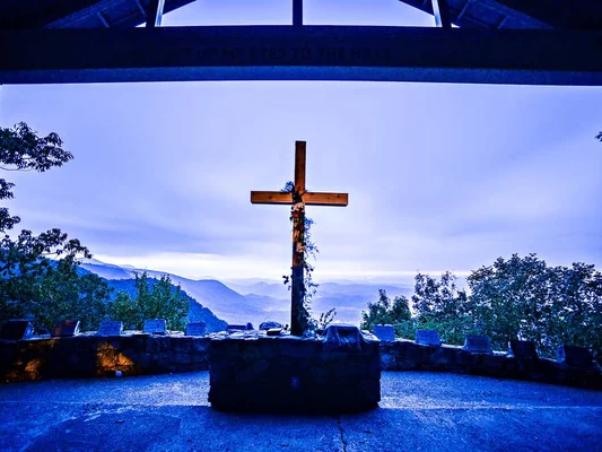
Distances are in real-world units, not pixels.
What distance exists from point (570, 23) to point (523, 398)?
3.76 m

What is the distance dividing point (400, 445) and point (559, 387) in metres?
3.31

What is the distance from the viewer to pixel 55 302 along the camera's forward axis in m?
7.36

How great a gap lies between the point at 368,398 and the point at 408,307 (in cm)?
1156

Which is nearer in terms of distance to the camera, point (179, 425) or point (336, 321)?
point (179, 425)

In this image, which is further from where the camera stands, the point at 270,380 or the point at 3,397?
the point at 3,397

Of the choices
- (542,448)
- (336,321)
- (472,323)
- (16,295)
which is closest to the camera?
(542,448)

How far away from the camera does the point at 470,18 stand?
2553 millimetres

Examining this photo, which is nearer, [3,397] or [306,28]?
[306,28]

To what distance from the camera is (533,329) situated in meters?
8.58

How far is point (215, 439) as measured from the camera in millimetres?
2085

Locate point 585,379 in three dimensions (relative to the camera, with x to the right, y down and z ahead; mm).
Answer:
(3700, 1994, 3855)

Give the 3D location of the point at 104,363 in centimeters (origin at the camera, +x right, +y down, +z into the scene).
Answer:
(-286, 199, 413)

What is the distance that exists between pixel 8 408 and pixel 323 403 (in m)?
2.82

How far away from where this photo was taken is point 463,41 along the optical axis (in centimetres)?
230

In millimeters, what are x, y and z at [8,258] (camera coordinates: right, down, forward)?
(-5533, 610, 5343)

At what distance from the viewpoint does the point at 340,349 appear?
2706 mm

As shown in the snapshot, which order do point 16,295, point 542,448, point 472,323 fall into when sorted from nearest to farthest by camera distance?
point 542,448 < point 16,295 < point 472,323

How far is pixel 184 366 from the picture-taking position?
14.6 ft

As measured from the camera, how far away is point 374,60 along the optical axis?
7.36ft

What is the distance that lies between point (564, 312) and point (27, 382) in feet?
38.3

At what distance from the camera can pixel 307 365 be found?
2677 millimetres

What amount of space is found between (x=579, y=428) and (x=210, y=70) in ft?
13.1
